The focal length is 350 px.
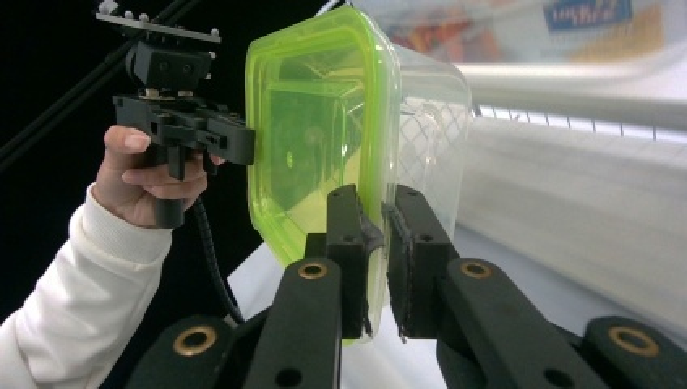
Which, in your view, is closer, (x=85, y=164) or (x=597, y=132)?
(x=597, y=132)

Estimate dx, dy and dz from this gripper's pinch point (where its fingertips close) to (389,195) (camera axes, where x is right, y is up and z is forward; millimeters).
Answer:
(4, 6, -13)

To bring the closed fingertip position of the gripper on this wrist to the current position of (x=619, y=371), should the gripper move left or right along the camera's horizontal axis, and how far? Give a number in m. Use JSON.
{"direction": "right", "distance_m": 0.030}

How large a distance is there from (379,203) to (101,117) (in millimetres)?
1117

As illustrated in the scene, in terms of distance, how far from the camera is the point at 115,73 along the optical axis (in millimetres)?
939

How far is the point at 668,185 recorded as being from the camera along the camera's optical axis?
0.288 meters

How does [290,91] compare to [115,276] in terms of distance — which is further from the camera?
[115,276]

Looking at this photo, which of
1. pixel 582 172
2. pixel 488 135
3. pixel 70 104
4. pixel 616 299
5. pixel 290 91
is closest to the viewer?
pixel 290 91

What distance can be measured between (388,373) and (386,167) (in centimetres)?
29.9

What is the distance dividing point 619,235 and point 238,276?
513 millimetres

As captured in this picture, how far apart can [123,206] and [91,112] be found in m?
0.817

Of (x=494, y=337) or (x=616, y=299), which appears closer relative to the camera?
(x=494, y=337)

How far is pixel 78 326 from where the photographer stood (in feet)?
1.151

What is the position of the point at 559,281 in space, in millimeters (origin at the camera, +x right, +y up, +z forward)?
(186, -75, 300)

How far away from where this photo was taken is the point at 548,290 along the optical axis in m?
0.301

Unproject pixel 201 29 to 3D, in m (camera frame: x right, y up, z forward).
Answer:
(-0.412, 0.479, 1.021)

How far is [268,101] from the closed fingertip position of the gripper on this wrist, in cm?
13.6

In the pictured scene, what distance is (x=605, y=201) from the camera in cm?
31.0

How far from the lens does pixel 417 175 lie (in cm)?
16.3

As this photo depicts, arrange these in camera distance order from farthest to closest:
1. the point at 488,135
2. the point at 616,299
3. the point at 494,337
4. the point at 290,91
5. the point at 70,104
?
the point at 70,104, the point at 488,135, the point at 616,299, the point at 290,91, the point at 494,337

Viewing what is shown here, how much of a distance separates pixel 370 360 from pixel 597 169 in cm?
28.9

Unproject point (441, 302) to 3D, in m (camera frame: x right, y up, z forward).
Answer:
(0.021, -0.023, 0.073)

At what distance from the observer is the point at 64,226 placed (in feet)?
3.356

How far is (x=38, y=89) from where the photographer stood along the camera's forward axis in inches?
35.12

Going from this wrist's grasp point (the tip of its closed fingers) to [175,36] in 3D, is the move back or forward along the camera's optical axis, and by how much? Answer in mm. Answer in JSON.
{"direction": "forward", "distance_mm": 167}

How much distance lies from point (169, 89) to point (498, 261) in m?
0.337

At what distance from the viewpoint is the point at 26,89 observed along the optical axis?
882mm
